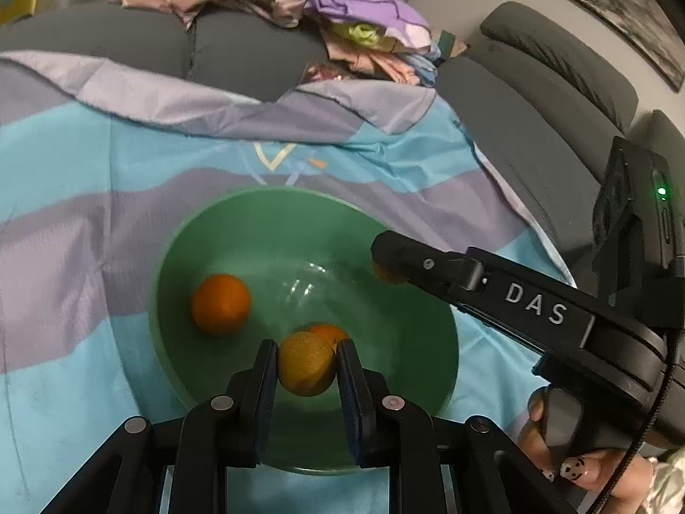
(1) How wide does the fruit at (219, 305) measure? A rough figure will do.
Solution: That'd be about 4cm.
(2) Distance of the green bowl from the lens? A rough figure will do.
Solution: Somewhere near 27cm.
(3) Find the distance between the fruit at (219, 305) and the camera. A rough figure will do.
Solution: 19cm.
